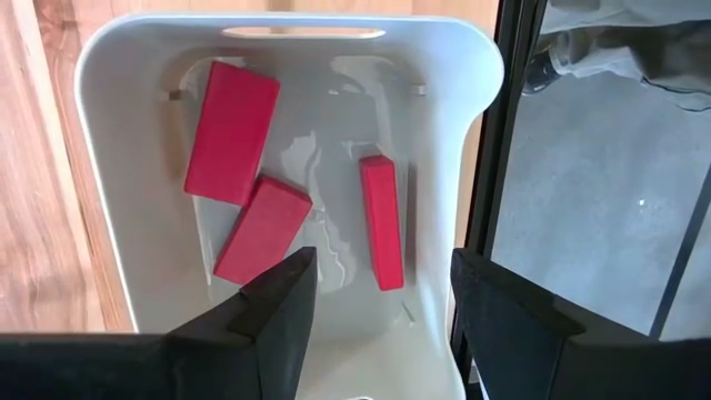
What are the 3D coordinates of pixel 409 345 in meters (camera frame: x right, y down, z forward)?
(0.031, 0.086, 0.218)

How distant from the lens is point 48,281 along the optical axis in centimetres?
19.8

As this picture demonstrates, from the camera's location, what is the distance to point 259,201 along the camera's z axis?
190mm

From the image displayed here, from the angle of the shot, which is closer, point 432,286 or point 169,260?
point 169,260

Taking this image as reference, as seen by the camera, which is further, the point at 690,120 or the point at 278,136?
the point at 690,120

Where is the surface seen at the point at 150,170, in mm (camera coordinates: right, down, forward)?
(-87, -14, 150)

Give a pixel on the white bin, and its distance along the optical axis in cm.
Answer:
[479,77], 13.6 cm

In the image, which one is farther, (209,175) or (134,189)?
(209,175)

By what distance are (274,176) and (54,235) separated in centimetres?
12.1

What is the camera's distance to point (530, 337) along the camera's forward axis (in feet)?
0.22

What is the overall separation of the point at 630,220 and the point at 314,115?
1516 mm

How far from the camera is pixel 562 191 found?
1204mm

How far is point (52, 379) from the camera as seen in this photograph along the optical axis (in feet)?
0.12

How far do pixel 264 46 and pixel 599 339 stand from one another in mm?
177

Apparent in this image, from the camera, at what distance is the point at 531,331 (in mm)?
66

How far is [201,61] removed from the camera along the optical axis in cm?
17.7

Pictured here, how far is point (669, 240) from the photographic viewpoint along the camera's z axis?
137.9 cm

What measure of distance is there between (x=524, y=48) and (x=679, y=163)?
148.8 centimetres
